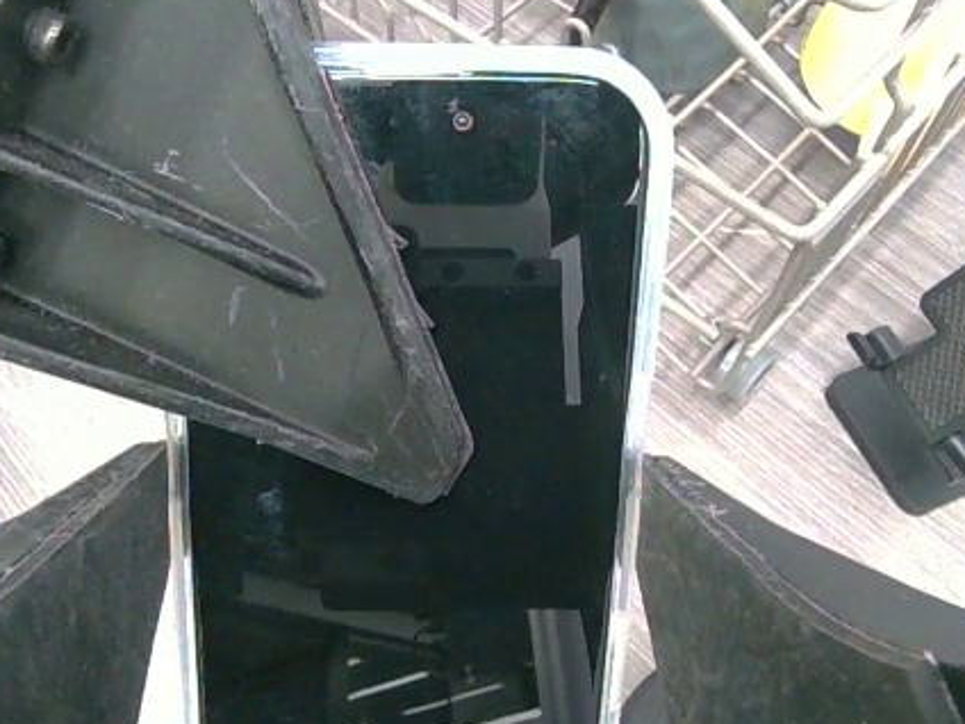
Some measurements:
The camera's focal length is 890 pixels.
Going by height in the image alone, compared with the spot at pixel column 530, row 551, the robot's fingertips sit higher.
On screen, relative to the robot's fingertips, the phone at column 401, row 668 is lower.
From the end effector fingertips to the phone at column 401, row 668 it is 3.2 centimetres.
